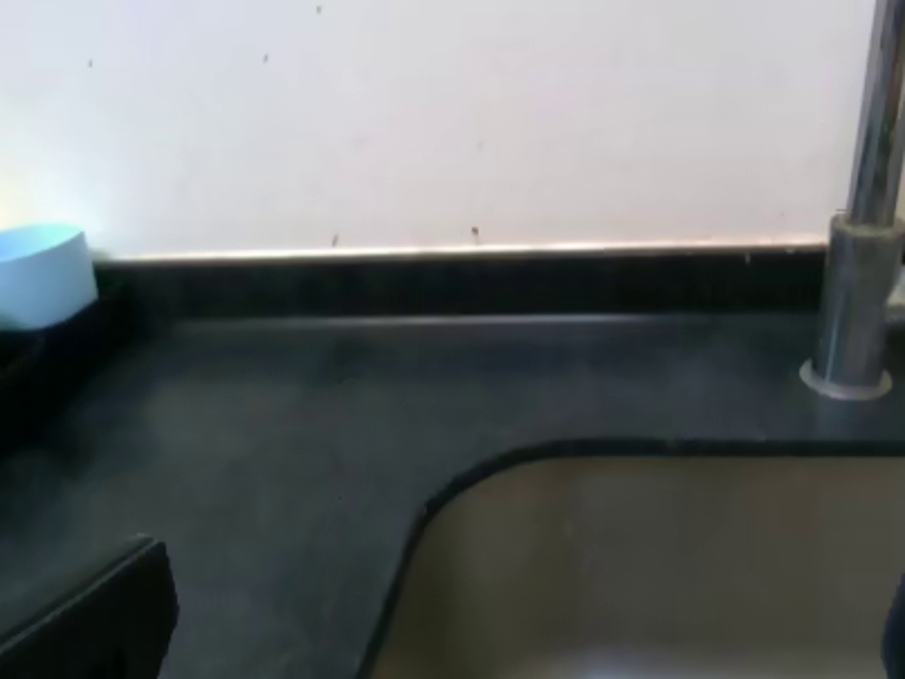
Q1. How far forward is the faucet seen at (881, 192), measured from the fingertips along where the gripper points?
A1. Still 286 mm.

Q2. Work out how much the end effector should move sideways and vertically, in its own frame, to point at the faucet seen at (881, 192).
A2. Go 169 mm right and 33 mm down.

